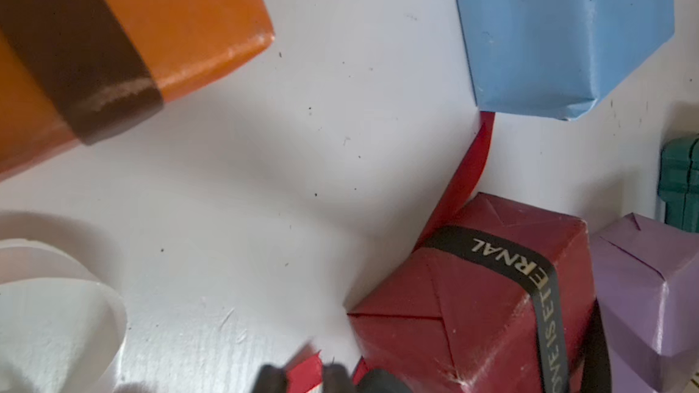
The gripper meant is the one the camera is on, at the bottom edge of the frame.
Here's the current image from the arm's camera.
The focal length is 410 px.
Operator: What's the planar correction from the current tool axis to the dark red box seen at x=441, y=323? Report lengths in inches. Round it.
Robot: Right 3 inches and down 3 inches
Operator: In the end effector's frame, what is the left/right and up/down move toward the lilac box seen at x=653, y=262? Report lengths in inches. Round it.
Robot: Right 12 inches and down 6 inches
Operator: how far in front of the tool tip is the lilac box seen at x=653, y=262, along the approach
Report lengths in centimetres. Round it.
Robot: About 21 centimetres
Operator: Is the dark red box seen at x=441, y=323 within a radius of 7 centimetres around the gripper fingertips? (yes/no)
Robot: No
